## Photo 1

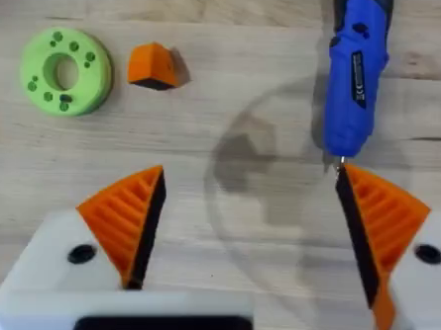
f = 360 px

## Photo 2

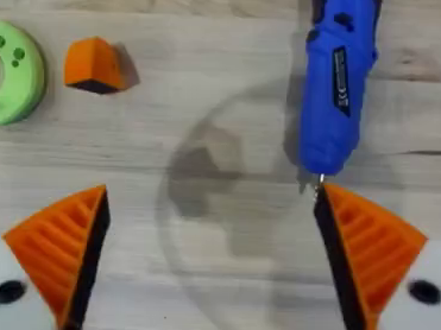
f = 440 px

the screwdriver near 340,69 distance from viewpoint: 0.325 metres
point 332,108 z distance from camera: 0.327 metres
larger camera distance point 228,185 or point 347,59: Point 228,185
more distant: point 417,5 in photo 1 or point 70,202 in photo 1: Point 70,202 in photo 1
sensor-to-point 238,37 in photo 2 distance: 0.368 metres
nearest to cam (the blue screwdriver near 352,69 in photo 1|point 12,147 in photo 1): The blue screwdriver near 352,69 in photo 1
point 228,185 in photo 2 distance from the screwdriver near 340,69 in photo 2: 0.132 metres
